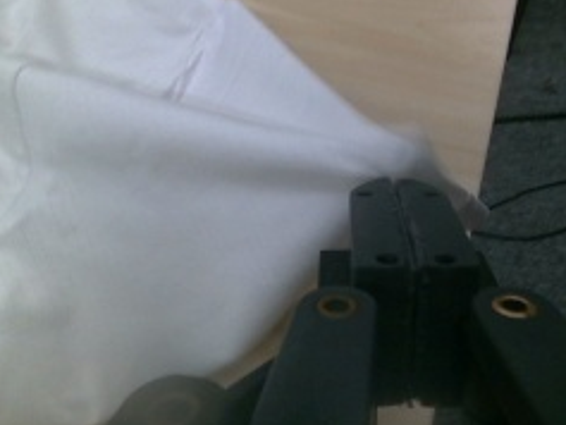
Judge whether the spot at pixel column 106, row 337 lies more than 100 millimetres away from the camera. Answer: Yep.
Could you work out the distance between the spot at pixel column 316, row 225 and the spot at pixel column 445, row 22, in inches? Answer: 4.1 inches.
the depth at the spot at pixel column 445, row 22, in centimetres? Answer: 20.3 centimetres.
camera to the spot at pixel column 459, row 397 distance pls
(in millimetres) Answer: 81 millimetres.
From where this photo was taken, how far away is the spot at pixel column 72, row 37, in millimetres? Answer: 224 millimetres.
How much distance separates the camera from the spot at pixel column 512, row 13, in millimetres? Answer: 201 millimetres.
